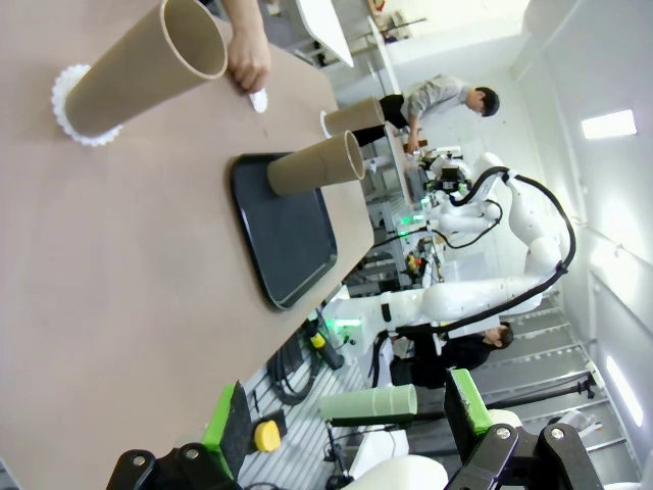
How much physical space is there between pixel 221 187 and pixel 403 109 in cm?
219.6

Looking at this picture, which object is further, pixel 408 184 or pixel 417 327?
pixel 408 184

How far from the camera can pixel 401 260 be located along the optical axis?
2484 mm

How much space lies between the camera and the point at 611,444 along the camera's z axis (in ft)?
7.13

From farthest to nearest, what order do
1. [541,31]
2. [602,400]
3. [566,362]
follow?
[566,362] > [541,31] > [602,400]

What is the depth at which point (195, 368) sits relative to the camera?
0.40m

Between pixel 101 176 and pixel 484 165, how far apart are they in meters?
1.12

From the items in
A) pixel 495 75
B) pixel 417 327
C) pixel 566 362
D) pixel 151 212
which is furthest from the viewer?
pixel 495 75

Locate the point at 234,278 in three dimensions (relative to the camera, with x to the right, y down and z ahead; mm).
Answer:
(-129, 38, 510)

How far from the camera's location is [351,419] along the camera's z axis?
79.8 cm

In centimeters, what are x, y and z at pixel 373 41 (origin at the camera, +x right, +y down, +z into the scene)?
(51.9, -227.4, 358.4)

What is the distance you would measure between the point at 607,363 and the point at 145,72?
14.414ft

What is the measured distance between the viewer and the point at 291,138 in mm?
789

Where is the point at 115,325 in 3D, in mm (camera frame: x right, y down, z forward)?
(-203, 71, 316)

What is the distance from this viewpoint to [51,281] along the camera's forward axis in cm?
26.0

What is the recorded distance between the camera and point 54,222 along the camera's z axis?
10.66 inches

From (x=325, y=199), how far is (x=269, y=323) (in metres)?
0.42

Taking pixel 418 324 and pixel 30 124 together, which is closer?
pixel 30 124

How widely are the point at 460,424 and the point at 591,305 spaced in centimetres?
457.0

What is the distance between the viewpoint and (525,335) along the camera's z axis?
4436 mm

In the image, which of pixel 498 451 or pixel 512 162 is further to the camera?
pixel 512 162

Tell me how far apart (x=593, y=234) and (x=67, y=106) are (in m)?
4.22

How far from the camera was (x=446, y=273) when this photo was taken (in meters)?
2.61
